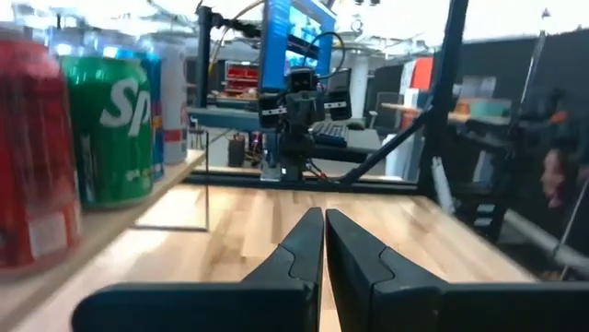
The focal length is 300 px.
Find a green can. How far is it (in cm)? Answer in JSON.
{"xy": [107, 81], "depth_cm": 21.7}
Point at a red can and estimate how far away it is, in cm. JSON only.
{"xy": [40, 203], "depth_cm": 15.7}
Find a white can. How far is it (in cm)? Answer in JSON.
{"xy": [175, 114], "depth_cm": 38.3}
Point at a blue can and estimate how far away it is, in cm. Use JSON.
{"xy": [150, 59], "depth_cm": 29.5}
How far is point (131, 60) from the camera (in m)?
0.234
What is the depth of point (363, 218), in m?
0.636
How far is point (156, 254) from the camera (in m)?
0.451
